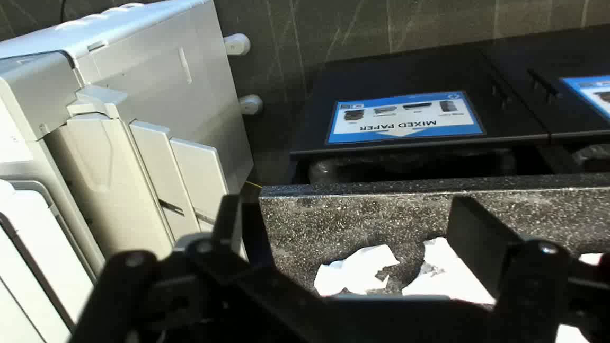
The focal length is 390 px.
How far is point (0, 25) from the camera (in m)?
1.67
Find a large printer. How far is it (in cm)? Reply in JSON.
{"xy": [143, 93], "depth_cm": 92.9}
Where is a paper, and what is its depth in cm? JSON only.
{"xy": [356, 270], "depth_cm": 64.4}
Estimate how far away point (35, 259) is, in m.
0.67
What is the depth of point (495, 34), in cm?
119.7
